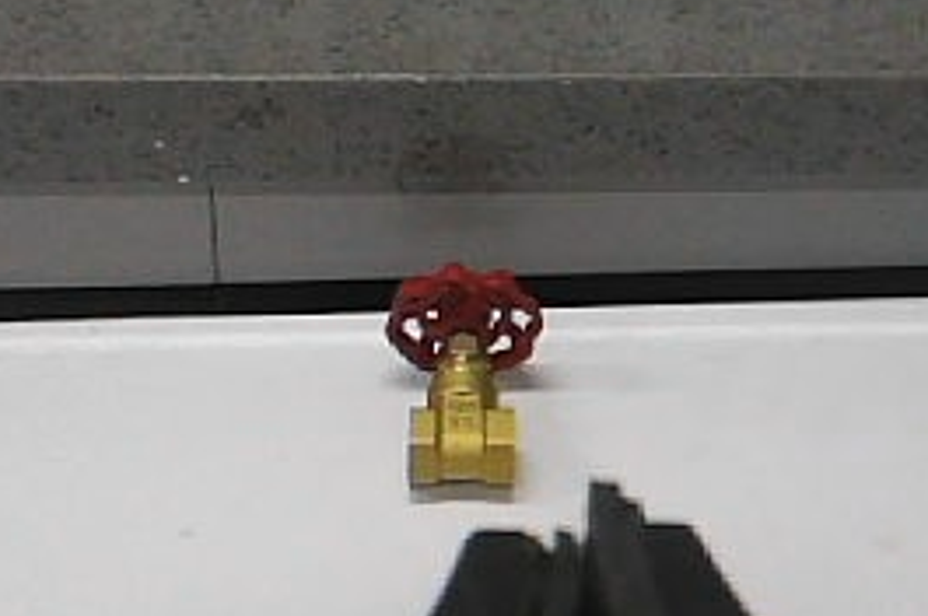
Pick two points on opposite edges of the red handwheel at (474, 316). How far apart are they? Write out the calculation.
Real size ~ 4.9 cm
Edge pixels: (390, 316), (541, 316)
Size in the image = 541 - 390 = 151 px
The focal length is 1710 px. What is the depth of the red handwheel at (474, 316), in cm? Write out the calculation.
Distance = focal length * real size / size in the image = 1710 * 4.9 / 151 = 55.5 cm
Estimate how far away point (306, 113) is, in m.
0.568
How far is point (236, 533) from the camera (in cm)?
51.5
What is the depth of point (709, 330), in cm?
61.3
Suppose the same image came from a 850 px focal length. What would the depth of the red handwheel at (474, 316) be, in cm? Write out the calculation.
Distance = focal length * real size / size in the image = 850 * 4.9 / 151 = 27.6 cm
